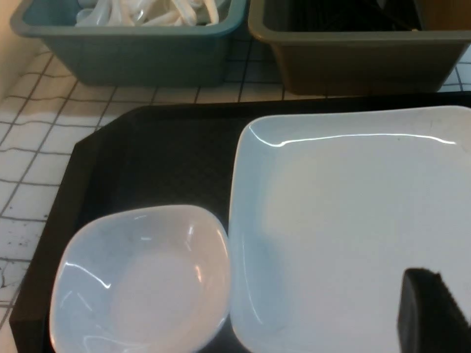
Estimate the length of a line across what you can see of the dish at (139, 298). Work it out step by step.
Actual size: about 12.5 cm
Edges: (56, 279), (229, 279)
Size in pixels = 229 - 56 = 173 px
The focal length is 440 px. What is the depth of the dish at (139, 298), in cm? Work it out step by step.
Distance from the camera = focal length * actual size / size in pixels = 440 * 12.5 / 173 = 31.8 cm
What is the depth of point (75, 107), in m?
0.496
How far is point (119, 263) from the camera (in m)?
0.360
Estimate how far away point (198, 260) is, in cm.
36.1
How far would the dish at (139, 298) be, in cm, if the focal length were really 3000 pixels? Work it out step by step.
Distance from the camera = focal length * actual size / size in pixels = 3000 * 12.5 / 173 = 216.8 cm
